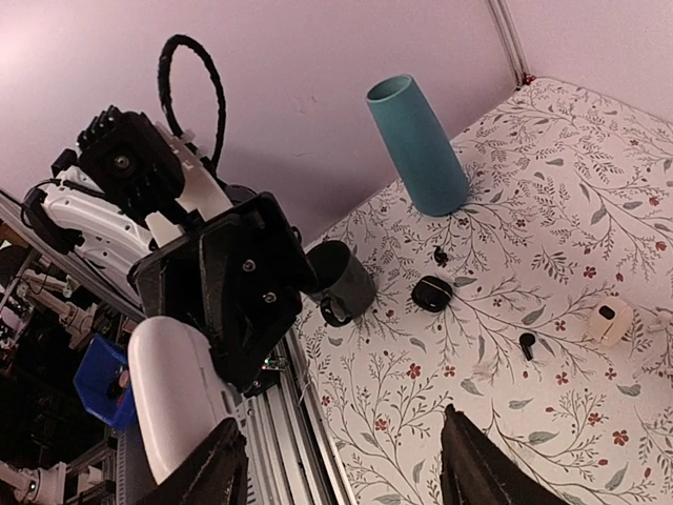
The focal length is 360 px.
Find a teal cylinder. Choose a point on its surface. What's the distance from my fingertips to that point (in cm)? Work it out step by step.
Where the fingertips would meet: pixel (342, 433), depth ≈ 9.3 cm
Teal cylinder: pixel (426, 162), depth ≈ 48.2 cm
Ahead = object depth − fingertip depth = 48.2 − 9.3 = 38.9 cm
Right of the fingertips ≈ 12.2 cm
Down from the fingertips ≈ -17.5 cm
Distance = √(ahead² + right² + down²) = √(38.9² + 12.2² + (-17.5)²) = 44.4 cm
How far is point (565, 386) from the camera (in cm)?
30.3
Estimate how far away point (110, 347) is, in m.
0.673
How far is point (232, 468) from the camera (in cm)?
8.0
